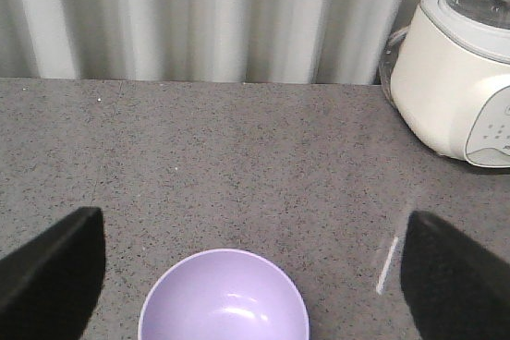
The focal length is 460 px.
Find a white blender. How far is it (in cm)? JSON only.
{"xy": [486, 60], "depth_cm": 51.5}
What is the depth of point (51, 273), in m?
0.090
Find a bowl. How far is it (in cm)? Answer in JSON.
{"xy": [224, 310], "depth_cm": 41.4}
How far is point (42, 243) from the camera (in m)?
0.095
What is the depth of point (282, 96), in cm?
71.3
